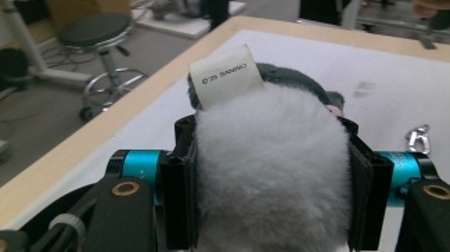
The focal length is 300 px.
Pushing the white fluff seen at [273, 183] away from the metal clip seen at [418, 140]: right or left, camera view?
Left.
If the metal clip seen at [418, 140] shifted slightly left in the frame, would the horizontal distance between the metal clip seen at [418, 140] and the white fluff seen at [273, 183] shrink?
Yes.
Pulled directly away from the camera, would the metal clip seen at [418, 140] lead the way ahead of the paper label seen at [225, 74]?
Yes.
